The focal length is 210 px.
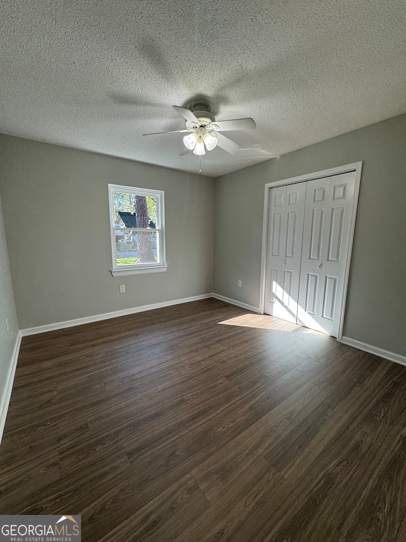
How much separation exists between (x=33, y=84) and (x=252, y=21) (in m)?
1.76

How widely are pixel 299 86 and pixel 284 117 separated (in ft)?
1.57

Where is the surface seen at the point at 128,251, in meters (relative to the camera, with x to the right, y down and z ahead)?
(-1.31, -0.35, 3.67)

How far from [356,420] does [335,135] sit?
303 cm

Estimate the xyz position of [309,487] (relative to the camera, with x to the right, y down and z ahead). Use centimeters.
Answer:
(59, 120, 116)

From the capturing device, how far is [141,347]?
261cm

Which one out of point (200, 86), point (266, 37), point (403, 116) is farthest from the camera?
point (403, 116)

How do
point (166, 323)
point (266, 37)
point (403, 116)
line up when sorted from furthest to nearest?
point (166, 323) → point (403, 116) → point (266, 37)

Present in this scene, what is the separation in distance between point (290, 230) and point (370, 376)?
2067 millimetres

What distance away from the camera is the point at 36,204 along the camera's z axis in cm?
279

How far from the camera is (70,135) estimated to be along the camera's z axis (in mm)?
2600

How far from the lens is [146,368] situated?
2.21 metres

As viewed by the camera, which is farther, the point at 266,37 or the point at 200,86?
the point at 200,86

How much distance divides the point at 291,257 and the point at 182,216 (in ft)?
7.08

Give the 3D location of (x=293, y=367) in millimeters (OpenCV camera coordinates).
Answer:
(958, 1022, 2213)

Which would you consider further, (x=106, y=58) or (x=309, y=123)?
(x=309, y=123)

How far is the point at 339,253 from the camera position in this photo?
2.70 meters

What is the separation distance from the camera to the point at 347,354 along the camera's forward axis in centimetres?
247

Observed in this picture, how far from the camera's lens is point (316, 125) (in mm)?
2359

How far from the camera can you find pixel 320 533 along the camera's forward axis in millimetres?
977

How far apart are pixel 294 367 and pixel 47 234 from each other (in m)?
3.56

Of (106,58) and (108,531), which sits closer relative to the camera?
(108,531)

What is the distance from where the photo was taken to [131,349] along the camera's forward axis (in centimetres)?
258
